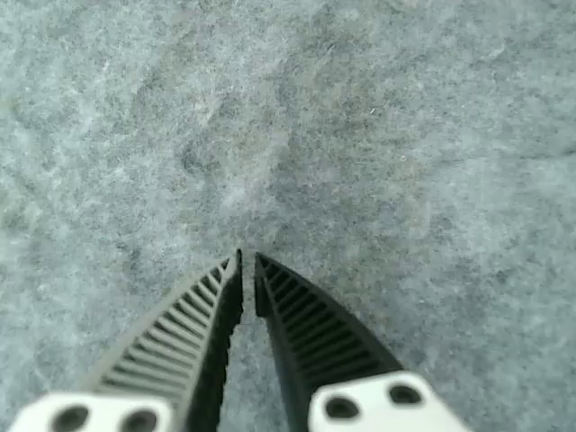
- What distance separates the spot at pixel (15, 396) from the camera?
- About 13.4 cm.
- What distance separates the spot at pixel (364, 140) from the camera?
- About 15.1 cm.
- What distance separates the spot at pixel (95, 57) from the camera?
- About 16.0 cm.
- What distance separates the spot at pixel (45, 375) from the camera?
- About 13.5 cm.
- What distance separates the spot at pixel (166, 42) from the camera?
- About 16.1 cm.
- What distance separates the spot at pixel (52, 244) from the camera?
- About 14.4 cm.
